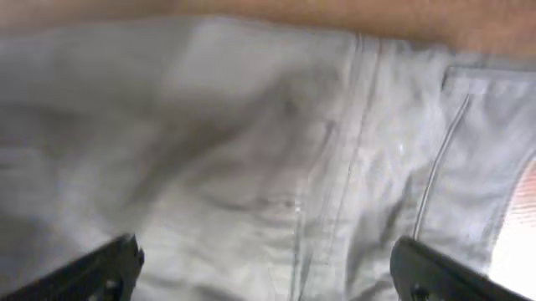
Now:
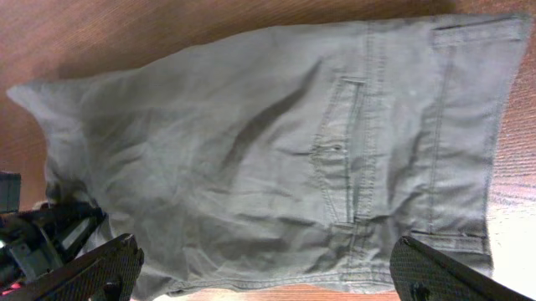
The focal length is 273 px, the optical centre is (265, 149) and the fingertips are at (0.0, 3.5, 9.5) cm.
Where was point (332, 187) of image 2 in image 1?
[273, 260]
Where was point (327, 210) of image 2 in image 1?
[264, 289]
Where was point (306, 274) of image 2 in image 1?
out of view
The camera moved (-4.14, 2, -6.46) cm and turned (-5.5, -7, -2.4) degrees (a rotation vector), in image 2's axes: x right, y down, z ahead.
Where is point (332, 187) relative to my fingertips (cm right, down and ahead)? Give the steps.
Same point in image 1: (273, 260)
Lens distortion: small
With the camera's turn undone = (273, 260) rotated by (5.5, 7, 2.4) degrees = (302, 232)
Parallax in y = 232 − 187 = 45 px
Pixels from centre = 232 − 149 = 83 px
Depth = (focal length × move down − pixels from centre × move ahead) ÷ parallax = (273 × 2 − 83 × (-6.46)) ÷ 45 = (546 − (-536.18)) ÷ 45 = 1082.18 ÷ 45 = 24.0 cm
Right of the camera = (x − centre x) × depth ÷ focal length = (332 − 265) × 24.0 ÷ 273 = 5.9 cm
Down from the camera = (y − centre y) × depth ÷ focal length = (187 − 149) × 24.0 ÷ 273 = 3.3 cm
From the fingertips = (right, down, depth) − fingertips = (5.9, 3.3, 24.0) − (0.0, 3.5, 9.5) = (5.9, -0.2, 14.5) cm
Between the fingers? no
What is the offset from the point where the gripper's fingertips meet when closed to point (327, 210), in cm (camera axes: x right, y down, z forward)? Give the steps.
Same point in image 1: (264, 289)
Lens distortion: small
With the camera's turn undone = (264, 289) rotated by (5.5, 7, 2.4) degrees = (292, 259)
Parallax in y = 259 − 210 = 49 px
Pixels from centre = 259 − 149 = 110 px
Depth = (focal length × move down − pixels from centre × move ahead) ÷ parallax = (273 × 2 − 110 × (-6.46)) ÷ 49 = (546 − (-710.6)) ÷ 49 = 1256.6 ÷ 49 = 25.6 cm
Right of the camera = (x − centre x) × depth ÷ focal length = (327 − 265) × 25.6 ÷ 273 = 5.8 cm
Down from the camera = (y − centre y) × depth ÷ focal length = (210 − 149) × 25.6 ÷ 273 = 5.7 cm
From the fingertips = (right, down, depth) − fingertips = (5.8, 5.7, 25.6) − (0.0, 3.5, 9.5) = (5.8, 2.2, 16.1) cm
Between the fingers? no
